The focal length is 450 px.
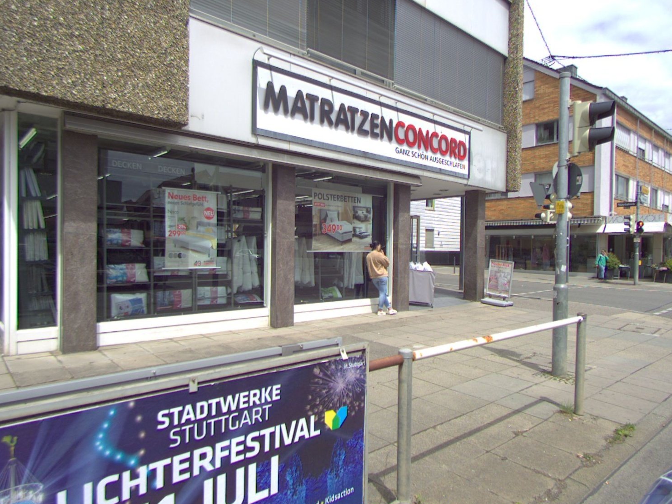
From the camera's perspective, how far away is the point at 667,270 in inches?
961

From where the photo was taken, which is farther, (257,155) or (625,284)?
(625,284)

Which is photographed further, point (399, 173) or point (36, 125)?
point (399, 173)

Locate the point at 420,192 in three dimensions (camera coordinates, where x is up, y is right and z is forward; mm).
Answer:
(1690, 2515, 13563)

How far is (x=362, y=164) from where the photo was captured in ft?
28.6

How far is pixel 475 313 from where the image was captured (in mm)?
9957

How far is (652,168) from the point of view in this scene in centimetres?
3049

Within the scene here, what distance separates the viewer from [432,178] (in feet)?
35.2

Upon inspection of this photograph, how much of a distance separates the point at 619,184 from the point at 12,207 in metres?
29.5

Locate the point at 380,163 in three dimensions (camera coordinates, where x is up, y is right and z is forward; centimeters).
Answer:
(166, 86, 887)

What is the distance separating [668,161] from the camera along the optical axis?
33.1 metres

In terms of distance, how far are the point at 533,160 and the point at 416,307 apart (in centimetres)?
2025

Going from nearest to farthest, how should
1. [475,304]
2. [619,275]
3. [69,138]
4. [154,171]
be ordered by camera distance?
[69,138]
[154,171]
[475,304]
[619,275]

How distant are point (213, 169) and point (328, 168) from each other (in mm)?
2062

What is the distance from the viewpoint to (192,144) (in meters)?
6.28

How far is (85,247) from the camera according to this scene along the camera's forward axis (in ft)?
18.3

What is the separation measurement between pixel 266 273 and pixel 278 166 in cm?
179

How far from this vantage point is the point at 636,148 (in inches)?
1116

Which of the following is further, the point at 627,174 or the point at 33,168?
the point at 627,174

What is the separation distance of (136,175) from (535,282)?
704 inches

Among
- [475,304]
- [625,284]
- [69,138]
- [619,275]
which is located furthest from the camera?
[619,275]

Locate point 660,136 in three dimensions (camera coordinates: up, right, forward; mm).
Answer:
(7514, 21888, 31733)

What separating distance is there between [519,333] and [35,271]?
24.6ft
